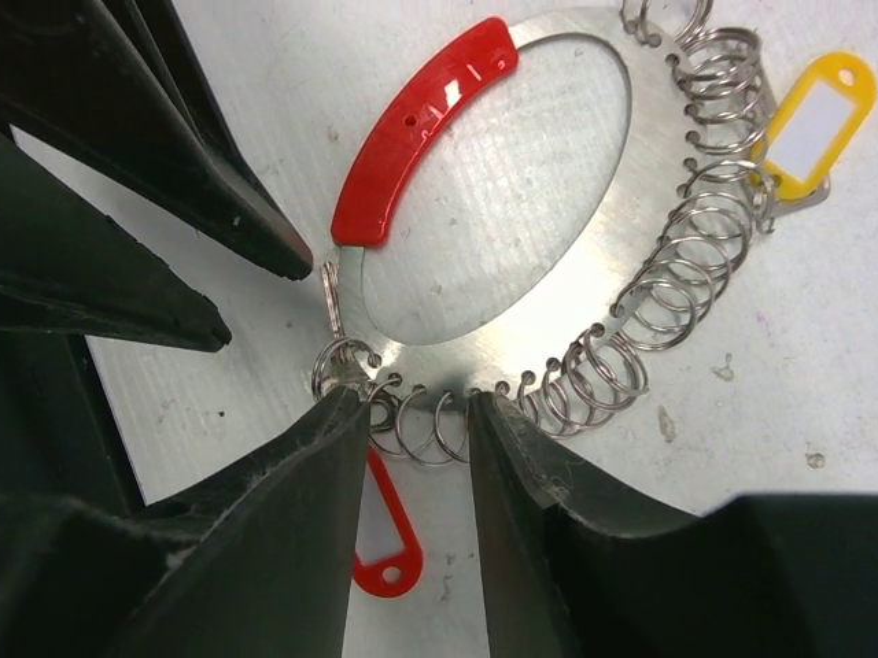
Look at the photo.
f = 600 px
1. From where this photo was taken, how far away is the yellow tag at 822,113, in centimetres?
Roughly 17.4 cm
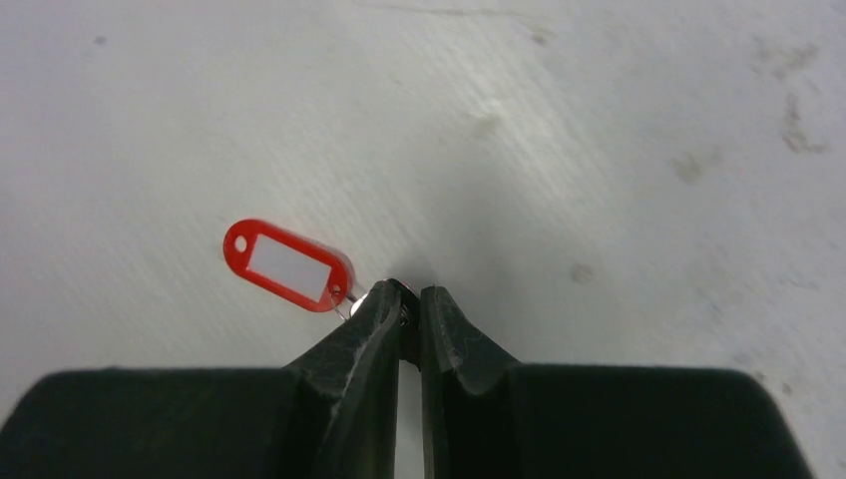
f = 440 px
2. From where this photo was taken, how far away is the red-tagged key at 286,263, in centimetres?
Roughly 14.8 cm
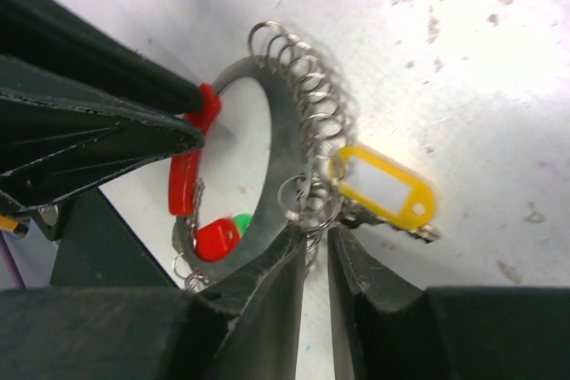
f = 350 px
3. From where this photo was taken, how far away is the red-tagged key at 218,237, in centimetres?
Roughly 19.7 cm
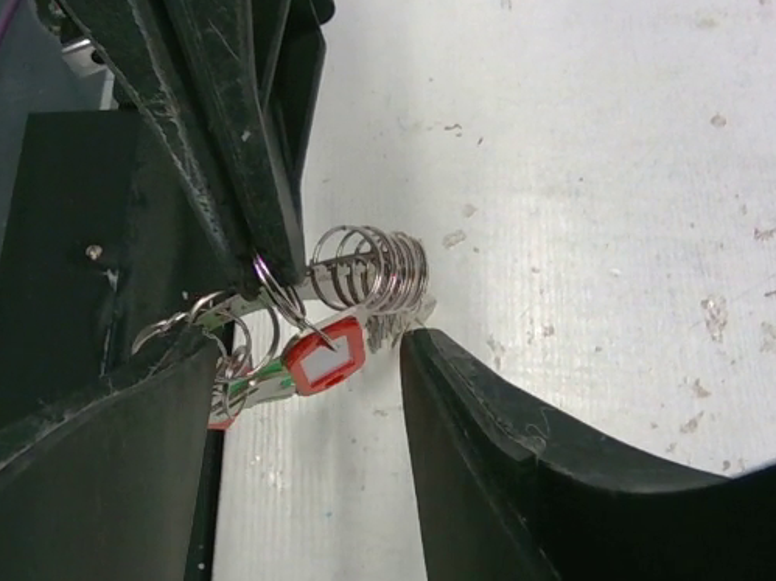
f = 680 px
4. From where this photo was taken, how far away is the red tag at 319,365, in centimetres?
Roughly 15.8 cm
